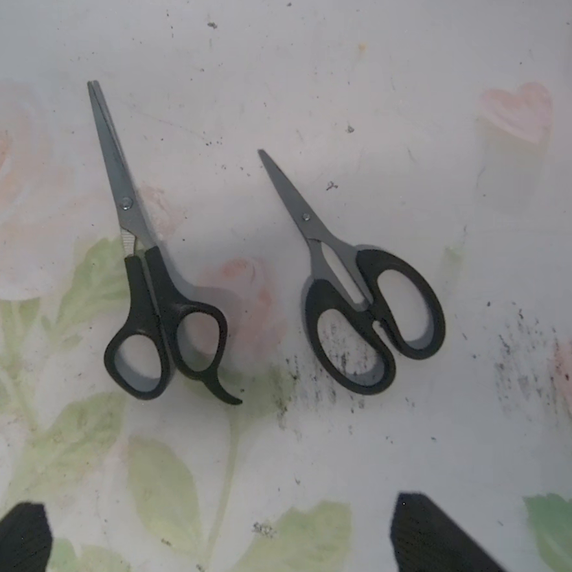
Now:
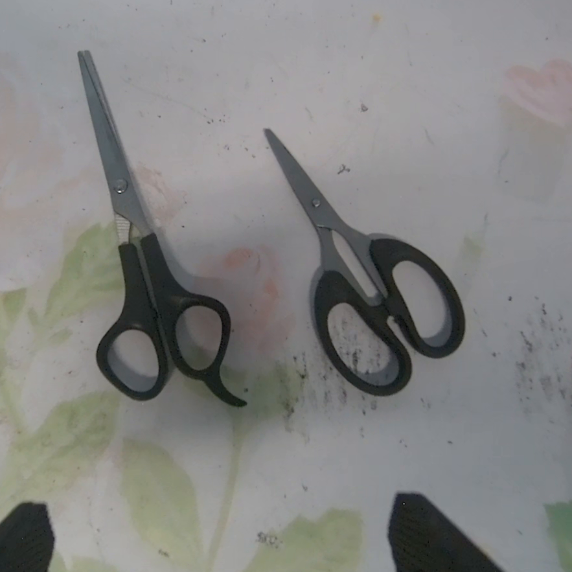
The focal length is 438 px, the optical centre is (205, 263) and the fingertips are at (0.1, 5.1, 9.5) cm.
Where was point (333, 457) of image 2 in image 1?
[324, 452]
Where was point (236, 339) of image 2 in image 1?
[233, 343]
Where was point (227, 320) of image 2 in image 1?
[224, 325]
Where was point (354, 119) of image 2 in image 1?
[341, 140]
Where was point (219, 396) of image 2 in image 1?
[217, 395]
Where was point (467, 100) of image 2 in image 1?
[446, 120]
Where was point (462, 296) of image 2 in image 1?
[443, 302]
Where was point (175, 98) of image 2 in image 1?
[176, 122]
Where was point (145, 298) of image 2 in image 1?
[149, 305]
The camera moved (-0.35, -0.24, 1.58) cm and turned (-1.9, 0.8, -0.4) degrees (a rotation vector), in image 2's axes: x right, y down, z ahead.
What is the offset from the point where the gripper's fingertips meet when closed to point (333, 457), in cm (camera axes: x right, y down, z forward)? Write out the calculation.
Match in image 1: (324, 452)
Lens distortion: small
Corrected for the turn = (324, 452) rotated by (1.9, -0.8, 0.4) degrees = (315, 435)
Disparity in y = 435 - 457 = -22 px
Pixels from centre = 435 - 263 = 172 px
Depth = (focal length × move down - pixels from centre × move ahead) / disparity = (438 × (-0.24) - 172 × 1.58) / (-22) = (-105.12 - 271.76) / (-22) = -376.88 / (-22) = 17.1 cm
Right of the camera ≈ 5.0 cm
Down from the camera ≈ 7.1 cm
Offset = (right, down, depth) - fingertips = (5.0, 7.1, 17.1) - (0.1, 5.1, 9.5) = (4.9, 2.0, 7.6) cm
Between the fingers? no
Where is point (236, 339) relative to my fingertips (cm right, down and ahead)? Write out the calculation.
Match in image 1: (233, 343)
Lens distortion: small
Corrected for the turn = (233, 343) rotated by (1.9, -0.8, 0.4) degrees = (226, 328)
Disparity in y = 328 - 339 = -11 px
Pixels from centre = 328 - 263 = 65 px
Depth = (focal length × move down - pixels from centre × move ahead) / disparity = (438 × (-0.24) - 65 × 1.58) / (-11) = (-105.12 - 102.7) / (-11) = -207.82 / (-11) = 18.9 cm
Right of the camera ≈ 1.3 cm
Down from the camera ≈ 3.1 cm
Offset = (right, down, depth) - fingertips = (1.3, 3.1, 18.9) - (0.1, 5.1, 9.5) = (1.2, -2.0, 9.4) cm
Between the fingers? no
